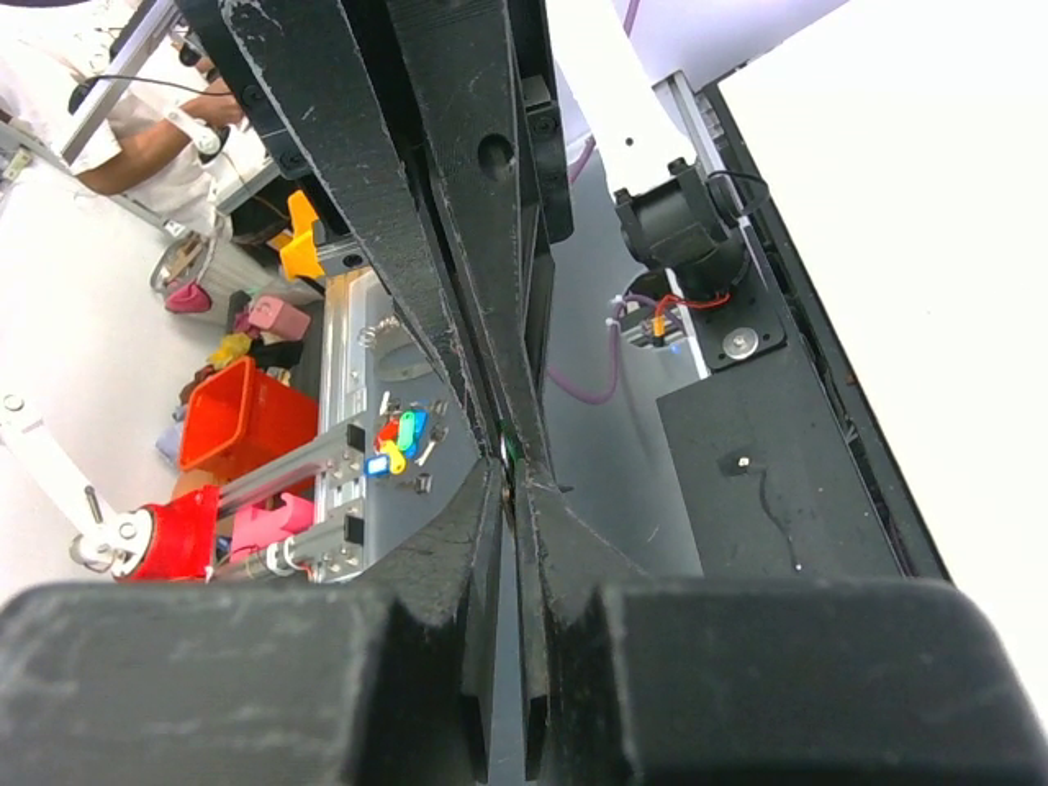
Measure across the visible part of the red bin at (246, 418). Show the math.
True span ~ 37.5 cm
Edge pixels: (180, 448), (296, 390)
Apparent span = sqrt((296 - 180)**2 + (448 - 390)**2) = 130 px
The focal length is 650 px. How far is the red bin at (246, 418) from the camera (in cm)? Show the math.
Distance = focal length * true span / apparent span = 650 * 37.5 / 130 = 187.5 cm
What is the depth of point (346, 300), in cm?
94.8
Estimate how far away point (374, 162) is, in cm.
13.0
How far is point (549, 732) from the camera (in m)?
0.063
